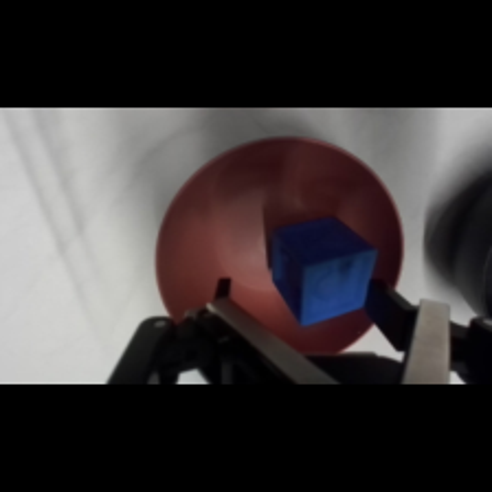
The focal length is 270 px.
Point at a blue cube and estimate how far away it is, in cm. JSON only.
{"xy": [323, 271], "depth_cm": 17.5}
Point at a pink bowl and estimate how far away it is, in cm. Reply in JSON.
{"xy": [209, 236], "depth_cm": 22.4}
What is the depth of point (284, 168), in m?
0.207
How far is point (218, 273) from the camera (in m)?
0.236
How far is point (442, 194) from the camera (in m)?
0.240
